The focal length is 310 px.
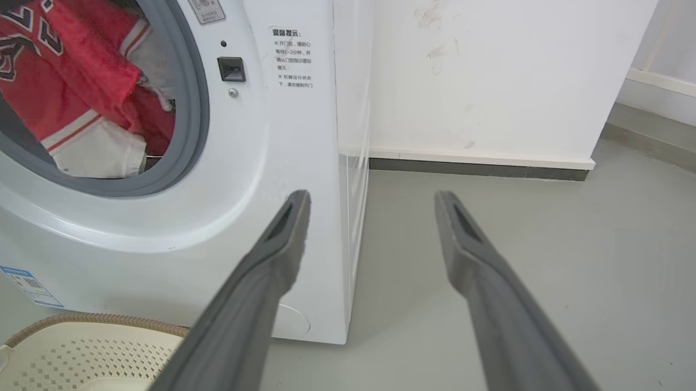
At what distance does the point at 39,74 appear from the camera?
0.992 feet

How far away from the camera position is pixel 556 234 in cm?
75.8

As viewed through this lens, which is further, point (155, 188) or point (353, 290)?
point (353, 290)

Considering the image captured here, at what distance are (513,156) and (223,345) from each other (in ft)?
3.353

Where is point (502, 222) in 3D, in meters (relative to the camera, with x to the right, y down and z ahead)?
(0.408, 0.070, 0.806)

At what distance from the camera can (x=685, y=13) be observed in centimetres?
94.0

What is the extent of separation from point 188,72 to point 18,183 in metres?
0.338

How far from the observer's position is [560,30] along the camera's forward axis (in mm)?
707

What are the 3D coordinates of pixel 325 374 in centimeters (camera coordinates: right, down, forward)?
(-3.8, 29.8, 53.7)

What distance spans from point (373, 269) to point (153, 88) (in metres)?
0.527

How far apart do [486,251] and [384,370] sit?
0.533 m

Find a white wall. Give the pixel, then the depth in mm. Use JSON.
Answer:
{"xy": [502, 51], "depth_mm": 759}

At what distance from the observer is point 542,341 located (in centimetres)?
6.0

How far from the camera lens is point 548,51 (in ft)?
2.428

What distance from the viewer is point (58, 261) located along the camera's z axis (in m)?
0.498

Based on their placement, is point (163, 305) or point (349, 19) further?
point (163, 305)

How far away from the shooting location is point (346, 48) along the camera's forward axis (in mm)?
305

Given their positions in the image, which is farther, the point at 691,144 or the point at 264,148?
the point at 691,144
